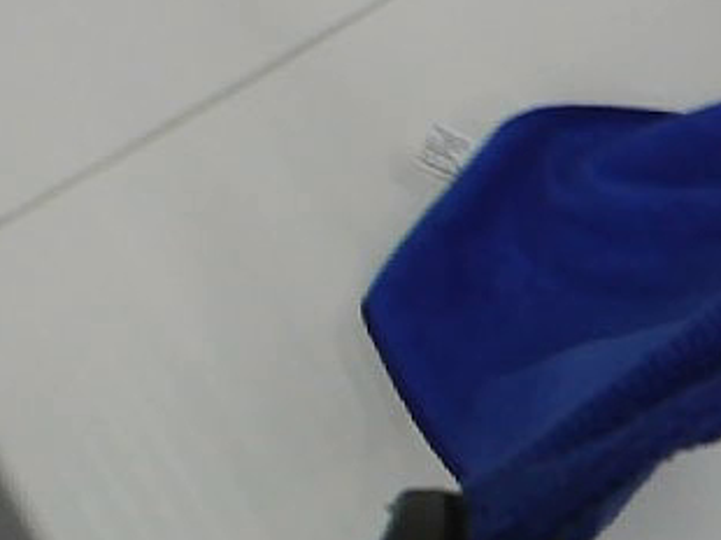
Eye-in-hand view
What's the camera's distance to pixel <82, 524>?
0.543 meters
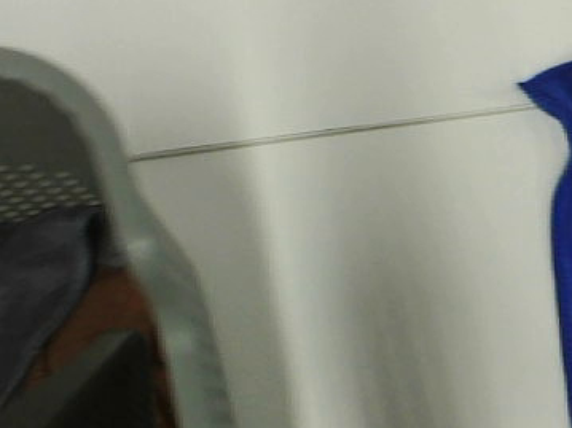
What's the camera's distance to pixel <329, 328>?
0.415 meters
